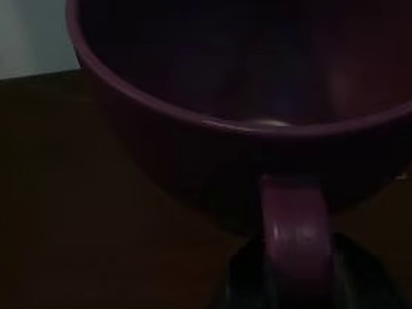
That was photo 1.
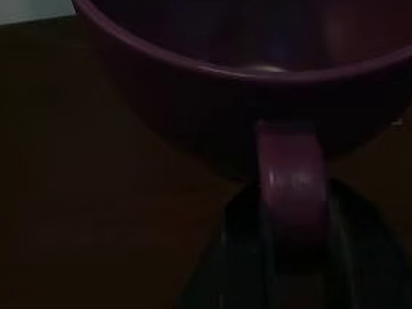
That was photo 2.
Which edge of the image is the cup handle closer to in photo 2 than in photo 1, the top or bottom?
top

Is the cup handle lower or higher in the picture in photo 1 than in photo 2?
lower

